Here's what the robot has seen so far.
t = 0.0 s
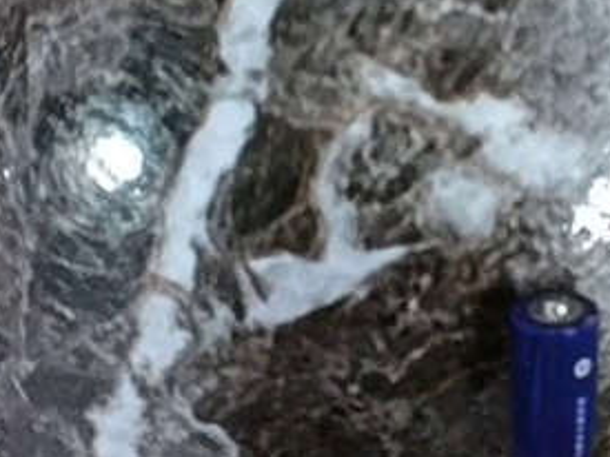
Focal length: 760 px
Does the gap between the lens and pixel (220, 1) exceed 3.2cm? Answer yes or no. yes
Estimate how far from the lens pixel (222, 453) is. 10.0cm
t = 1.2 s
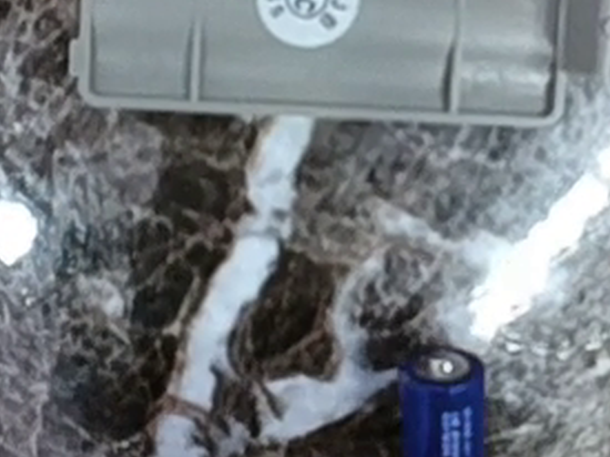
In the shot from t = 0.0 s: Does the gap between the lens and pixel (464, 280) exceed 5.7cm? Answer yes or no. yes
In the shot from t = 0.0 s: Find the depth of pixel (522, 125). 8.0cm
